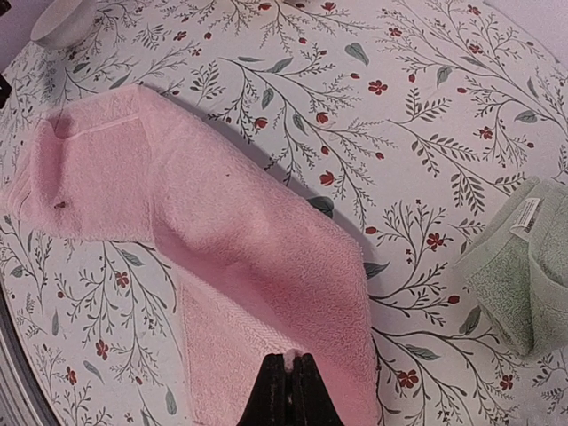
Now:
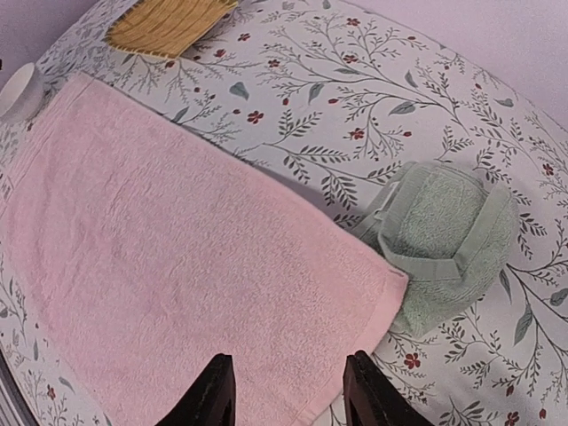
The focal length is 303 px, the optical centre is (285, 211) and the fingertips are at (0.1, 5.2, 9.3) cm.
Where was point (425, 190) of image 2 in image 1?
[561, 213]
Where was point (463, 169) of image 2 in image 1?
out of view
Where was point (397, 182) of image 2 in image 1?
[536, 199]
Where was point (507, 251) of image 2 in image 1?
out of view
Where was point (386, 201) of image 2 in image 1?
[529, 218]
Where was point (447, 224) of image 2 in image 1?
out of view
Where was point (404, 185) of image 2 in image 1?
[543, 205]
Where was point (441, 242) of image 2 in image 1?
out of view
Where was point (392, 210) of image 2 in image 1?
[537, 230]
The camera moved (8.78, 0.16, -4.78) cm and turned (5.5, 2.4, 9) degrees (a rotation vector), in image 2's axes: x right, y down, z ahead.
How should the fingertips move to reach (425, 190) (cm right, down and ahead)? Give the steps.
Match in image 1: (561, 213)
Lens distortion: too large to triangulate
Depth ≈ 21.5 cm
Right of the camera ≈ 10.7 cm
Down from the camera ≈ -1.6 cm
From the fingertips = (right, down, depth) - fingertips = (10.7, -1.6, 21.5) - (0.1, 5.2, 9.3) = (10.6, -6.8, 12.2) cm
Between the fingers? no
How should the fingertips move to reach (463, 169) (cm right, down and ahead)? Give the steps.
Match in image 1: out of view, so can't triangulate
Depth ≈ 22.1 cm
Right of the camera ≈ 14.8 cm
Down from the camera ≈ -3.4 cm
From the fingertips = (right, down, depth) - fingertips = (14.8, -3.4, 22.1) - (0.1, 5.2, 9.3) = (14.7, -8.6, 12.8) cm
Between the fingers? no
